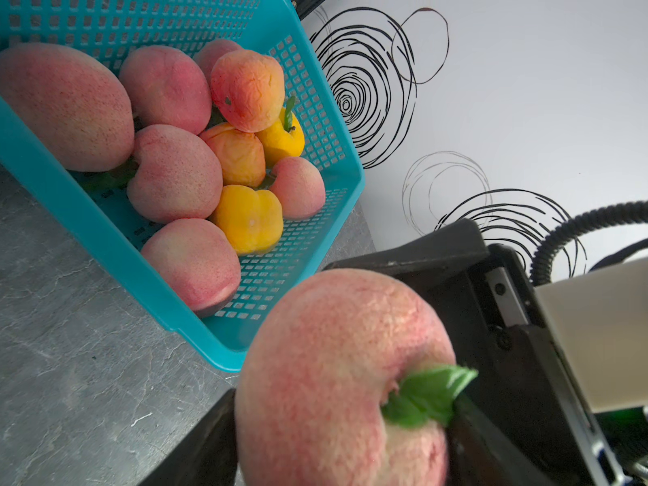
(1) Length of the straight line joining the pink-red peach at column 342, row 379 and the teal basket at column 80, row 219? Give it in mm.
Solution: 150
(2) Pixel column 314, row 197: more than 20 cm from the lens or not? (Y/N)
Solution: Y
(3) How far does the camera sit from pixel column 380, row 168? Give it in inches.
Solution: 26
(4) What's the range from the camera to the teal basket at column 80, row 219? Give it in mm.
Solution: 142
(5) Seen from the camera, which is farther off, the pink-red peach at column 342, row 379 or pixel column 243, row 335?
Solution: pixel column 243, row 335
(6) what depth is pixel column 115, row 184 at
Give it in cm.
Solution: 24
